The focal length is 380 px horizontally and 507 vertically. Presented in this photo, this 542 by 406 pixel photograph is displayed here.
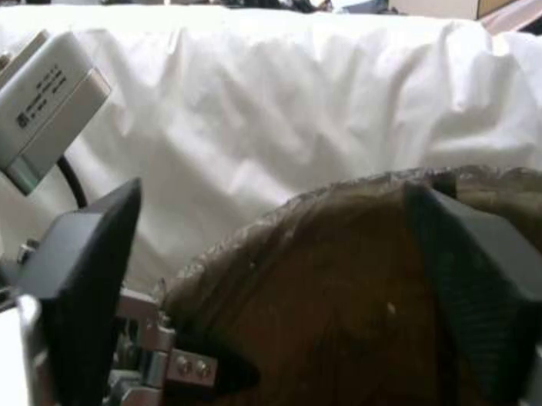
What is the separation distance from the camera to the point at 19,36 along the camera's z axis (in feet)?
1.32

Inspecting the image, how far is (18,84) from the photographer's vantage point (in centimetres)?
17.1

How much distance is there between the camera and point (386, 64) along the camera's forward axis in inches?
15.34

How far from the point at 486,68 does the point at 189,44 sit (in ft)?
1.00

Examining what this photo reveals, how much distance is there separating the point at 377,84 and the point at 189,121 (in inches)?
7.71

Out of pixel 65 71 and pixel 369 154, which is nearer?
pixel 65 71

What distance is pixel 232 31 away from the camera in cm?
40.9

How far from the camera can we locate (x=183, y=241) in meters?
0.40

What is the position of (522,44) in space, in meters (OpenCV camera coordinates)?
(0.260, -0.124, 0.404)

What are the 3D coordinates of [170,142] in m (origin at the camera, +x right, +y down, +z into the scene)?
(-0.107, -0.048, 0.388)

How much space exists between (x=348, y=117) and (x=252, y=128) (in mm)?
97

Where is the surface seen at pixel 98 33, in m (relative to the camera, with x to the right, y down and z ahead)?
(-0.194, -0.144, 0.403)

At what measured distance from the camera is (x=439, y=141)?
0.37 m

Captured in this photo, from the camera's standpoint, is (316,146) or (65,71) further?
(316,146)

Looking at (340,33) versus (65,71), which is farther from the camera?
(340,33)

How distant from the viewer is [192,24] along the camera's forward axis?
1.361 feet

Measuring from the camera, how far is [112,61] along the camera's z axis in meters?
0.40

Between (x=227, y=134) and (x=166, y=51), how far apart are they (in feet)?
0.33

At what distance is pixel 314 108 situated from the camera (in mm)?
384

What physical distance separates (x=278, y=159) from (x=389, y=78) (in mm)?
127

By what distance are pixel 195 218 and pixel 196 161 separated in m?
0.05
